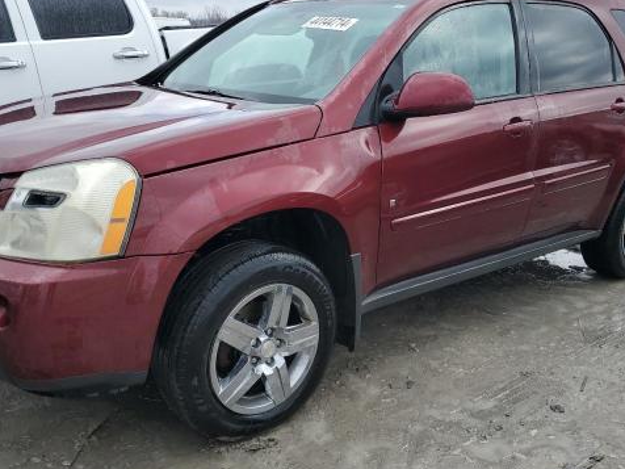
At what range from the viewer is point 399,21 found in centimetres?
324

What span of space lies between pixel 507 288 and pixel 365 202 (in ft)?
6.36

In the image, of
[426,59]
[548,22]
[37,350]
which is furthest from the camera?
[548,22]

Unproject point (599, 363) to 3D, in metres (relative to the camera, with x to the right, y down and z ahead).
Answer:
(1.37, 0.61, 3.60)

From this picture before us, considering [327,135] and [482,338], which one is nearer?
[327,135]

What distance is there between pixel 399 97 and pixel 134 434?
169 centimetres

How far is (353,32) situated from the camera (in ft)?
10.9

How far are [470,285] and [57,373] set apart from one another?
9.37 ft

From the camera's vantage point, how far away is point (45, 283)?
2.28m

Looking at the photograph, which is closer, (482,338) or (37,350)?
(37,350)

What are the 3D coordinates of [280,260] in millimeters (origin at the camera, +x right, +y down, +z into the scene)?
(-119, 97, 2754)

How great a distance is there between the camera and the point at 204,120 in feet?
9.02

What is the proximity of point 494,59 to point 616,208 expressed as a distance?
56.3 inches

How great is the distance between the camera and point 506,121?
353 centimetres

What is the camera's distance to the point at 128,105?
10.2 feet

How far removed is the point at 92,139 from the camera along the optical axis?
2561 millimetres

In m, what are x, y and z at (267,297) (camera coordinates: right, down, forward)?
(-0.17, 0.24, 2.81)

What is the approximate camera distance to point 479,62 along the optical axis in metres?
3.56

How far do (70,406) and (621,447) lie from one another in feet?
7.24

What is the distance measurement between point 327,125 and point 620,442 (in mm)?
1673

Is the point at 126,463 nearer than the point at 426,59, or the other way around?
the point at 126,463

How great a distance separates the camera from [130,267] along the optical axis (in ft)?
7.82

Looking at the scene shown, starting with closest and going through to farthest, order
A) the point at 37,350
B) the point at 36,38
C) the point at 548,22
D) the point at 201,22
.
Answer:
the point at 37,350
the point at 548,22
the point at 36,38
the point at 201,22
